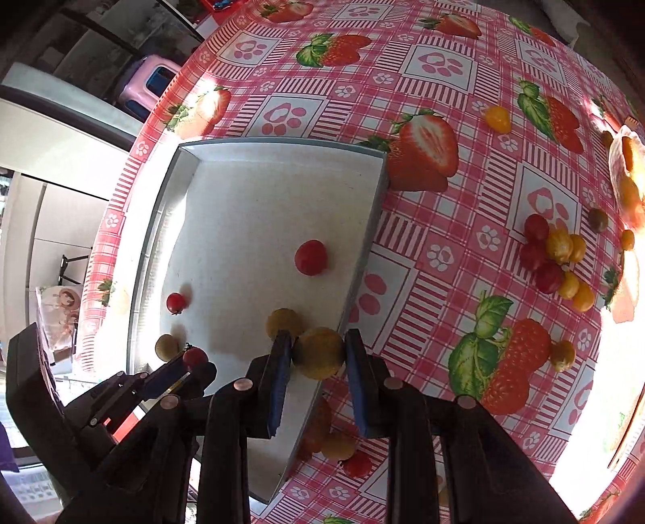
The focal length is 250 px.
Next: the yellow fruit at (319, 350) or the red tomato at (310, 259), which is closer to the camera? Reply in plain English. The yellow fruit is in front.
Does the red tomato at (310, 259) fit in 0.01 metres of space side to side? No
